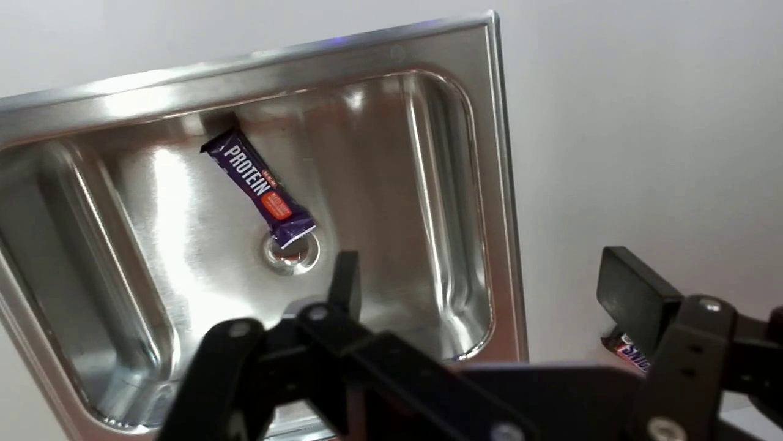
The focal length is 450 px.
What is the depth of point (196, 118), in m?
0.468
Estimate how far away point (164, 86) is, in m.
0.352
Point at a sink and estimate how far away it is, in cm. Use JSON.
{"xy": [496, 184], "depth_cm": 41.0}
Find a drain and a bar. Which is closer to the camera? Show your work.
Drain: at (291, 264), depth ≈ 53.6 cm
Bar: at (259, 186), depth ≈ 48.3 cm
Comparison: 48.3 < 53.6
Closer: bar
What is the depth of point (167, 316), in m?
0.539
